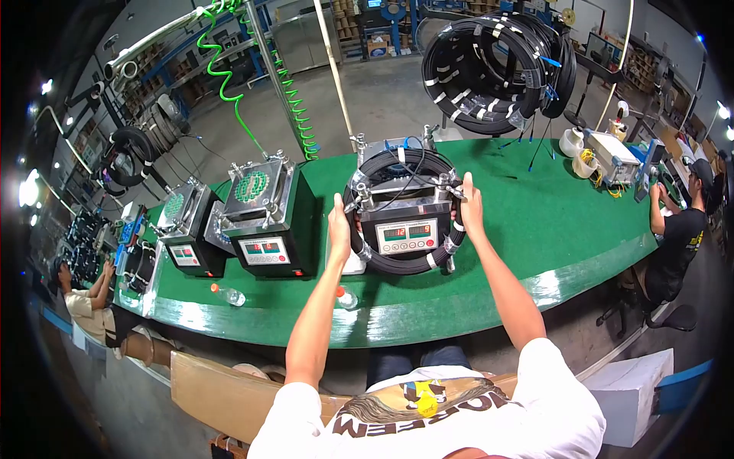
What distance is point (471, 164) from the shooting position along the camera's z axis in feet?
2.875

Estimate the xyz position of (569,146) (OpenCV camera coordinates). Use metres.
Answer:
(0.906, -0.329, 0.837)

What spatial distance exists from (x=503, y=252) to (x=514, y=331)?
35.1 cm

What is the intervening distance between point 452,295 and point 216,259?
0.817 metres

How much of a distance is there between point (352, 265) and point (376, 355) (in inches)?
13.01

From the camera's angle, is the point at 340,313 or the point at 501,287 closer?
the point at 501,287

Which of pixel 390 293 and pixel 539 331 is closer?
pixel 539 331

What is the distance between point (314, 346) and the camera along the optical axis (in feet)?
1.219

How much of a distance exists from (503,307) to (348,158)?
81.0cm

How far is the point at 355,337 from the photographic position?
1.909 ft

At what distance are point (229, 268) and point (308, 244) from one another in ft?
1.172

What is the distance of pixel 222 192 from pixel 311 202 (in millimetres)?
545

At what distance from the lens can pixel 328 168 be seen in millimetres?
941

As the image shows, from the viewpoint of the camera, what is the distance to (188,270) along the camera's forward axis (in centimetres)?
67.5

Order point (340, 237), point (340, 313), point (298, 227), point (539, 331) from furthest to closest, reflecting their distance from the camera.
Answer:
point (298, 227) > point (340, 313) > point (340, 237) > point (539, 331)

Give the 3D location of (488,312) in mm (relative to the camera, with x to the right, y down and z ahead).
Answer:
(300, 279, 574)

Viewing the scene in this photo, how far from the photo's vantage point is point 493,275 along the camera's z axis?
1.386ft

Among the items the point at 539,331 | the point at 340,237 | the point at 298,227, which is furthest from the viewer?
the point at 298,227

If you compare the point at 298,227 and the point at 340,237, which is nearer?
the point at 340,237

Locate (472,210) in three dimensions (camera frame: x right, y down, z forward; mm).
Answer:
(195, -7, 487)

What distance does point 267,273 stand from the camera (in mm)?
666

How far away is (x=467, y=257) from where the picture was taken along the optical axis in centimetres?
67.5

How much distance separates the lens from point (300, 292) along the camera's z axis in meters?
0.668
